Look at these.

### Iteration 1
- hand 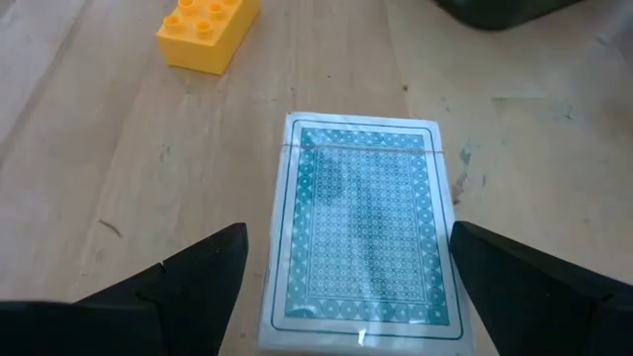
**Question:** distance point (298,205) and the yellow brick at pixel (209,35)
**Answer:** 0.103 m

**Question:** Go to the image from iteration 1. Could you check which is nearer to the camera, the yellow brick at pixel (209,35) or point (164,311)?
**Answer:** point (164,311)


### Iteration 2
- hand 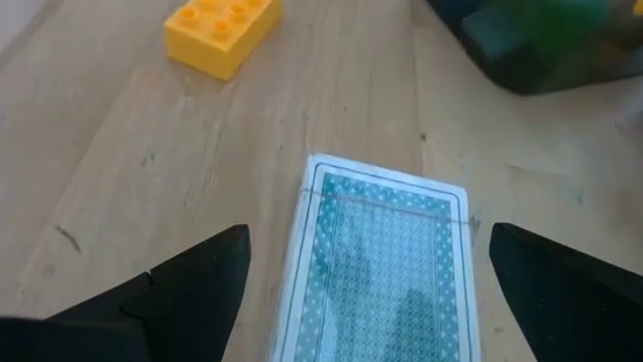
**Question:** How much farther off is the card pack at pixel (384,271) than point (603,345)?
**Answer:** 0.076 m

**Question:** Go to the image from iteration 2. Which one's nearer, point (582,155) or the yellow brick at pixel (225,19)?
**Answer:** the yellow brick at pixel (225,19)

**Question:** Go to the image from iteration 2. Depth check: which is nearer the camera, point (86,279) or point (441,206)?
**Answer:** point (86,279)


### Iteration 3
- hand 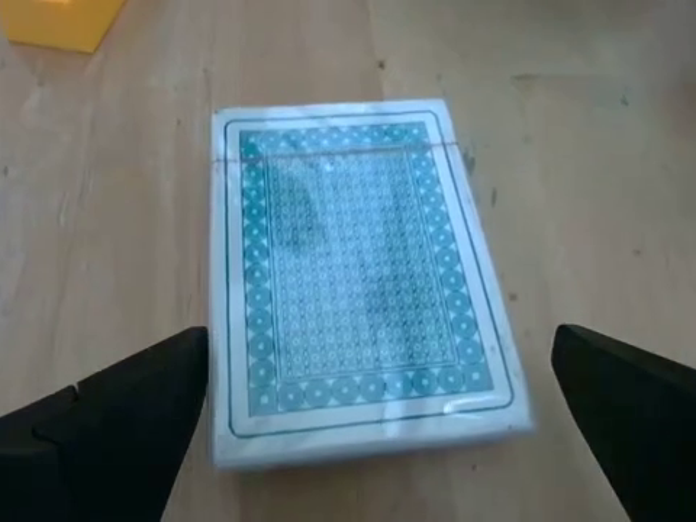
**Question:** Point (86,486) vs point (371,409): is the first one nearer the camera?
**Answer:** yes

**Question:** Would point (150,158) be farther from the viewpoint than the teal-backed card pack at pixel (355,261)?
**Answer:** yes

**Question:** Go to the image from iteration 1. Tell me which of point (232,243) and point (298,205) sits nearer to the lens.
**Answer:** point (232,243)

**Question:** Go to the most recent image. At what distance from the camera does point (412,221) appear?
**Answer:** 0.116 m

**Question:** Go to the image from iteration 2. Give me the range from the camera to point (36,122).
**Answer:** 0.151 m

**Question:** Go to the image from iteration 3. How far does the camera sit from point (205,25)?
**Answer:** 0.171 m

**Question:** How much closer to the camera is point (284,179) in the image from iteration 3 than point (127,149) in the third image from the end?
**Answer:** 0.029 m

